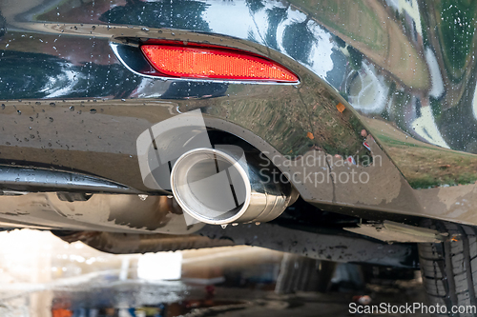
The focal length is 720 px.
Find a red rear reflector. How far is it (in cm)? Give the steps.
Position in the image: (214, 64)
Edges: (143, 52), (298, 79)
Span in pixels = sqrt((298 - 143)**2 + (79 - 52)**2) = 157 px
Physical span ~ 17.5 cm
Depth = focal length * physical span / span in pixels = 720 * 17.5 / 157 = 80.3 cm
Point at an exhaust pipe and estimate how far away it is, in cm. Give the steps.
Position in the image: (229, 187)
Edges: (171, 175), (295, 199)
Span in pixels = sqrt((295 - 171)**2 + (199 - 175)**2) = 126 px
Physical span ~ 14.8 cm
Depth = focal length * physical span / span in pixels = 720 * 14.8 / 126 = 84.6 cm
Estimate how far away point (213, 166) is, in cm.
85.0
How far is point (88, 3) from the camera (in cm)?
80.8
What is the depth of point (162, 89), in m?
0.807
